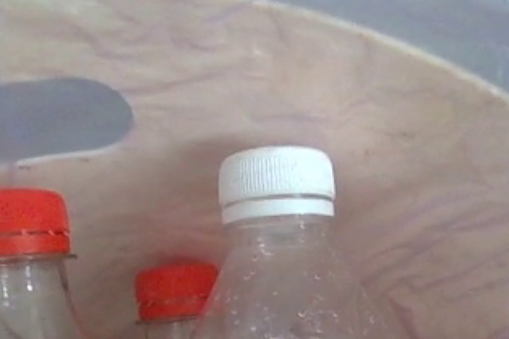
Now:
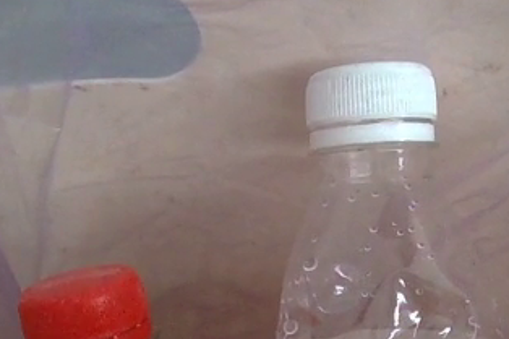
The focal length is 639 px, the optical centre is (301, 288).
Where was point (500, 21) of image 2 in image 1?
[407, 99]
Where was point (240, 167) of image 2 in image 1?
[185, 219]
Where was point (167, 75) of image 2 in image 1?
[105, 150]
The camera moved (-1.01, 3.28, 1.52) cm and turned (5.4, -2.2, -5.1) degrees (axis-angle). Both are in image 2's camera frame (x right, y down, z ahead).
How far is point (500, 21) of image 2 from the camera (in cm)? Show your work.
In image 1: (407, 99)
Lens distortion: small
Without the rotation = (407, 99) rotated by (-5.4, 2.2, 5.1) degrees = (443, 173)
Disparity in y = 173 - 21 = 152 px
Pixels from centre = 173 - 288 = -115 px
Depth = (focal length * move down - pixels from centre * move ahead) / disparity = (639 * 3.28 - (-115) * 1.52) / 152 = (2095.92 - (-174.8)) / 152 = 2270.72 / 152 = 14.9 cm
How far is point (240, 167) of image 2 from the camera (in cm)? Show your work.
In image 1: (185, 219)
Lens distortion: small
Without the rotation = (185, 219) rotated by (-5.4, 2.2, 5.1) degrees = (215, 271)
Disparity in y = 271 - 167 = 104 px
Pixels from centre = 271 - 288 = -17 px
Depth = (focal length * move down - pixels from centre * move ahead) / disparity = (639 * 3.28 - (-17) * 1.52) / 104 = (2095.92 - (-25.84)) / 104 = 2121.76 / 104 = 20.4 cm
